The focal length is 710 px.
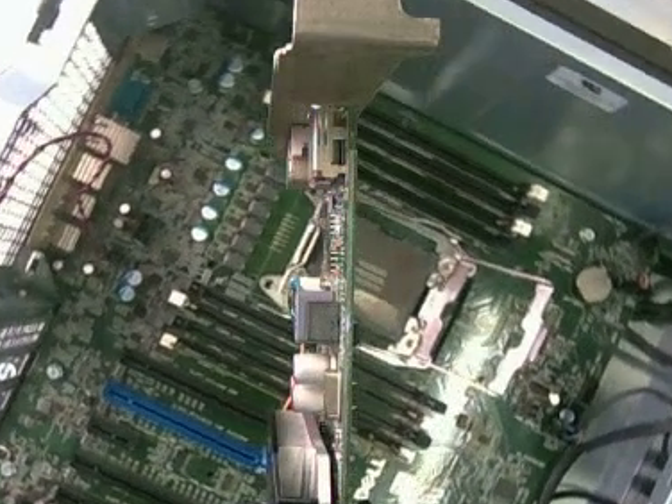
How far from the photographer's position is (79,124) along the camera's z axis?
332 mm

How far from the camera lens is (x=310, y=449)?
136 mm

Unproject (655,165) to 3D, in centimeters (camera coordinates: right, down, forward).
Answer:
(13.8, -3.7, 32.4)

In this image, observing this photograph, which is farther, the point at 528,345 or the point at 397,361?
the point at 397,361

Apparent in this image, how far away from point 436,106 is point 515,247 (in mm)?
88

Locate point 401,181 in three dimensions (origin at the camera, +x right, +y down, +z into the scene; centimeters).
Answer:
(3.4, -3.7, 38.9)

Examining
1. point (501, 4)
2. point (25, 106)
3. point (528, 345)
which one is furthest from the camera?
point (528, 345)

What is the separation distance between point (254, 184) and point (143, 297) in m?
0.085

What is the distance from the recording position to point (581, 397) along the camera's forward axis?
397mm

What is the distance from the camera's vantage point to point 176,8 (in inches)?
12.48

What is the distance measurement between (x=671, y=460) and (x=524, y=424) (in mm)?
81

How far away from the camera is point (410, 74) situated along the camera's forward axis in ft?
1.180

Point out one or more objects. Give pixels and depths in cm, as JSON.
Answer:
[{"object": "motherboard", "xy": [542, 413], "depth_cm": 39.2}]

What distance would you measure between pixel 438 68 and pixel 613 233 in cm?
14.6

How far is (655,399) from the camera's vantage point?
41.2 cm

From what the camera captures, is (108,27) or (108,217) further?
(108,217)

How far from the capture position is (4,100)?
0.730 ft

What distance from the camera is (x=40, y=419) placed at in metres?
0.359
